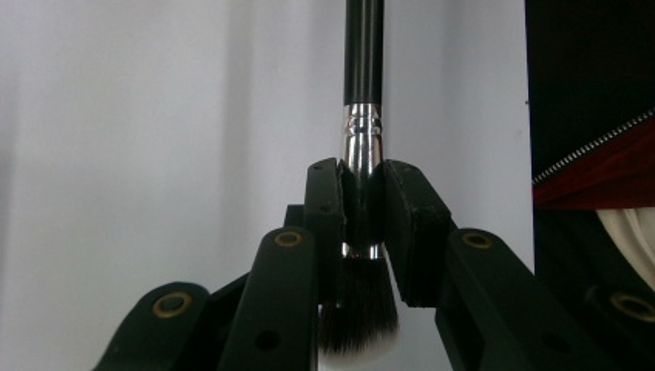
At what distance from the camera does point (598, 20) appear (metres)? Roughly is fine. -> 0.20
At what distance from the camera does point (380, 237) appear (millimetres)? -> 96
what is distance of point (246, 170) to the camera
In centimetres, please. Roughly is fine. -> 19
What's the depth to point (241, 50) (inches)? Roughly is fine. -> 7
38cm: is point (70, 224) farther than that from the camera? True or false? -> False.
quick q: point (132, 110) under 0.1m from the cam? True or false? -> False.
